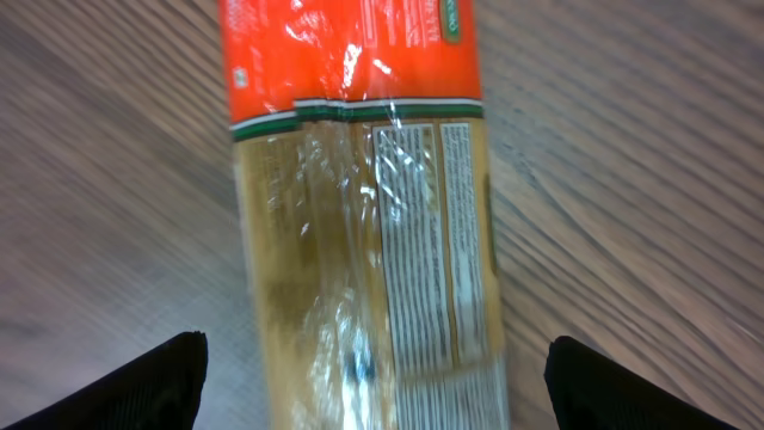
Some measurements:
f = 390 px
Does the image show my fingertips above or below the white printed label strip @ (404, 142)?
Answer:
below
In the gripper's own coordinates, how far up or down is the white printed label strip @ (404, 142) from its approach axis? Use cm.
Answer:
4.3 cm up
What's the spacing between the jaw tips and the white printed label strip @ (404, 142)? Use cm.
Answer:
5.8 cm
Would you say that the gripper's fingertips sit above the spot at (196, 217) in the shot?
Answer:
no
